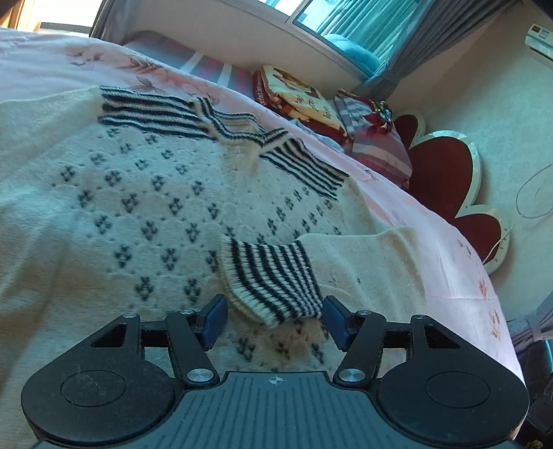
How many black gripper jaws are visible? Two jaws
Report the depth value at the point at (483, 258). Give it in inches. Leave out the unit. 41.3
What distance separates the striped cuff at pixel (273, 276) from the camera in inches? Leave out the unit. 6.9
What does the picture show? A cream knitted garment with dark stripes and flecks is spread on a pale printed sheet, with patterned cushions and a window behind it and a black gripper in front.
